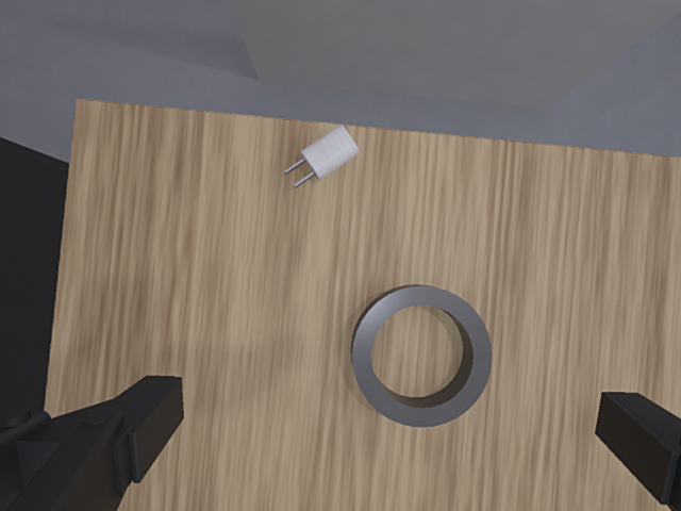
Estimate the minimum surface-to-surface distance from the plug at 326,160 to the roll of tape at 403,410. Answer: About 4.0in
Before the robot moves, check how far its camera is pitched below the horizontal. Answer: About 88 degrees
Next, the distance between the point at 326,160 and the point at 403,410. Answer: About 7.7in
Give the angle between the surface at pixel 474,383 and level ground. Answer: About 1 degree
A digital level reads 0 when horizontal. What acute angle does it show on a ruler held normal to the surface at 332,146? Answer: About 90 degrees
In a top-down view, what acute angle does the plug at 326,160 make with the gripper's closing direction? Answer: About 36 degrees
